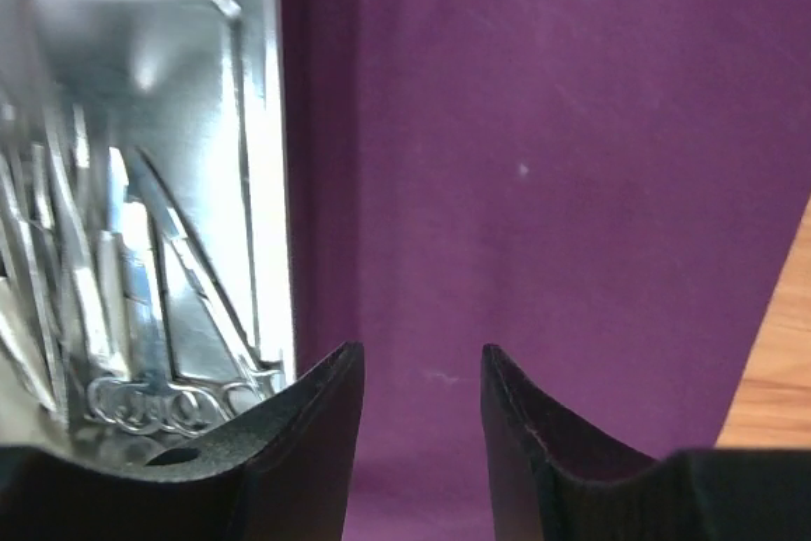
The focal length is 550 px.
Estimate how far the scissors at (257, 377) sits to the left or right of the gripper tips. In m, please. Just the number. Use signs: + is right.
-0.081
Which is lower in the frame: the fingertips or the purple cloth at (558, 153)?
The fingertips
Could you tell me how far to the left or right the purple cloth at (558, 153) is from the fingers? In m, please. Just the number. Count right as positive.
0.051
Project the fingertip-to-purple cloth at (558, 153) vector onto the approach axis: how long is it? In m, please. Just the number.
0.095
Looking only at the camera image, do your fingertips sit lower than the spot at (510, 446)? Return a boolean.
False
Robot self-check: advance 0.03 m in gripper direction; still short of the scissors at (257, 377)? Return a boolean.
True
